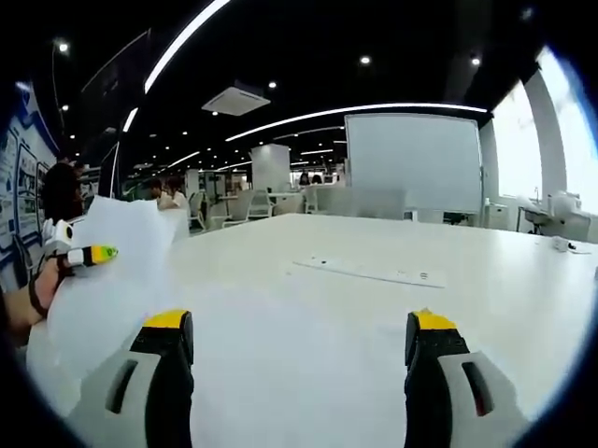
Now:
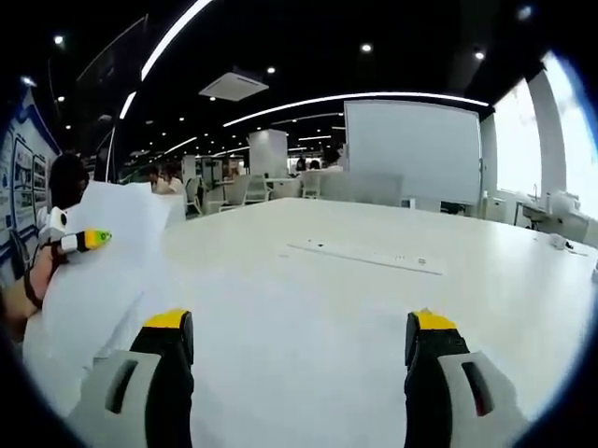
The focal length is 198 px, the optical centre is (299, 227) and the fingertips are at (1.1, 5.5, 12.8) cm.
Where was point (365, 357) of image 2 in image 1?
[366, 368]
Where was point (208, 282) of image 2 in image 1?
[214, 298]
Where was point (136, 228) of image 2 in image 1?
[143, 245]
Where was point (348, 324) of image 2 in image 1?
[351, 337]
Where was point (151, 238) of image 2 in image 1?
[157, 255]
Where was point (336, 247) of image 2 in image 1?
[340, 264]
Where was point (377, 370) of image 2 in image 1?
[378, 379]
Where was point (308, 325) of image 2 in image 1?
[312, 339]
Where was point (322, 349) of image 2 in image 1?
[325, 361]
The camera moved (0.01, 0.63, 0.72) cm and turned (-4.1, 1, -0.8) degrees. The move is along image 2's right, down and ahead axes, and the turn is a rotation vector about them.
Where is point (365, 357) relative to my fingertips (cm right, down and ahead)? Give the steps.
In image 1: (366, 368)
Lens distortion: too large to triangulate
Estimated depth ≈ 13.5 cm
Right of the camera ≈ 5.7 cm
Down from the camera ≈ 11.2 cm
From the fingertips = (right, down, depth) - fingertips = (5.7, 11.2, 13.5) - (1.1, 5.5, 12.8) = (4.6, 5.7, 0.7) cm
Between the fingers? no
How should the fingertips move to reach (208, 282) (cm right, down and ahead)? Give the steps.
In image 1: (214, 298)
Lens distortion: too large to triangulate
Estimated depth ≈ 26.0 cm
Right of the camera ≈ -13.3 cm
Down from the camera ≈ 8.1 cm
From the fingertips = (right, down, depth) - fingertips = (-13.3, 8.1, 26.0) - (1.1, 5.5, 12.8) = (-14.4, 2.6, 13.2) cm
Between the fingers? no
